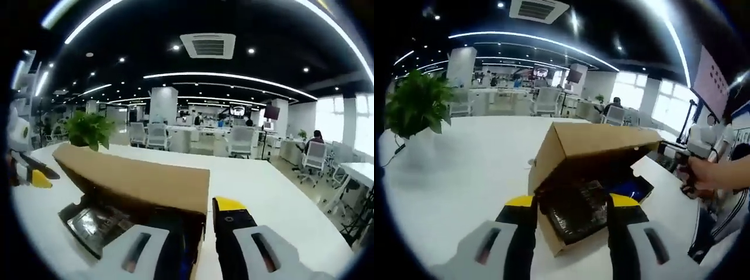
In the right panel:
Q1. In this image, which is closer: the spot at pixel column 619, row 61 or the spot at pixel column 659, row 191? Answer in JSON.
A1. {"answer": "spot at pixel column 659, row 191"}

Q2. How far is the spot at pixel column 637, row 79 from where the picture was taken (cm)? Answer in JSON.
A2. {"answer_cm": 398}

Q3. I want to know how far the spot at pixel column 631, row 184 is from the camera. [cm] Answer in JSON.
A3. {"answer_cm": 32}

